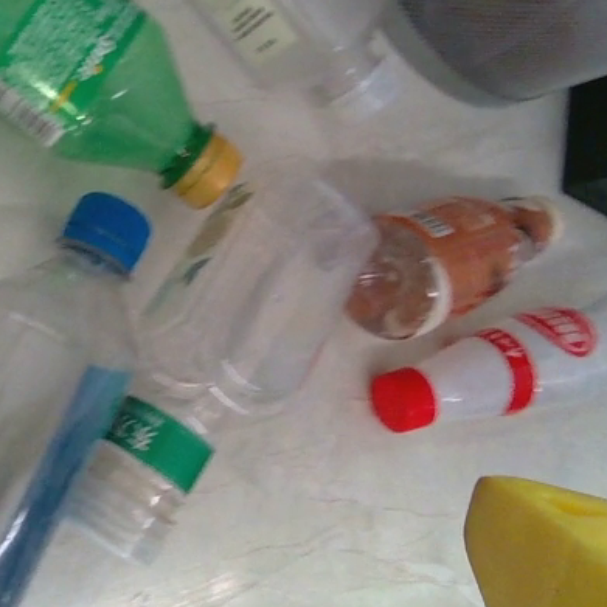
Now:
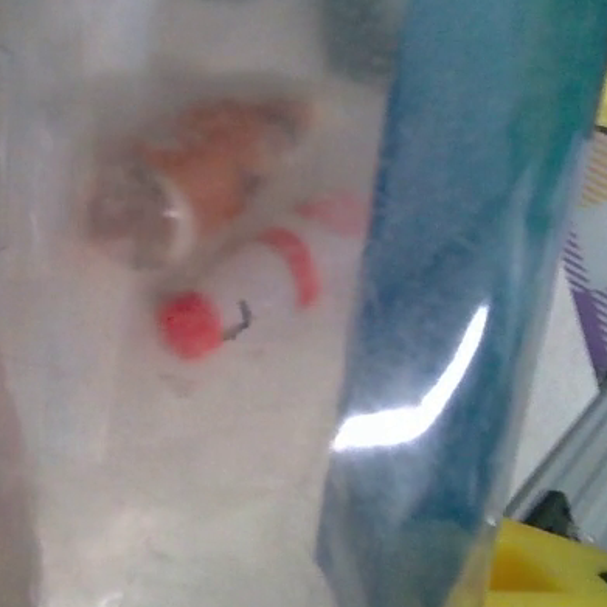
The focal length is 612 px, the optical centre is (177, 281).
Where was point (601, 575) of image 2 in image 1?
on the gripper
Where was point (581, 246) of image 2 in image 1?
out of view
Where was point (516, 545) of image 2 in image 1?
on the gripper
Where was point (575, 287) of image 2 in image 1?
out of view
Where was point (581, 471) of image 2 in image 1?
out of view
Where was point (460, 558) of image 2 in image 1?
on the gripper
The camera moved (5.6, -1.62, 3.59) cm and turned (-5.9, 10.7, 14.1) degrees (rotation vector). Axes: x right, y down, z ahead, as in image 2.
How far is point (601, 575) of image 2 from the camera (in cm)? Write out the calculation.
Same point in image 1: it moves with the camera, so can't triangulate
Depth ≈ 6.2 cm
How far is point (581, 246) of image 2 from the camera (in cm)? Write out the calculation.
Same point in image 1: out of view, so can't triangulate
Depth ≈ 62.5 cm
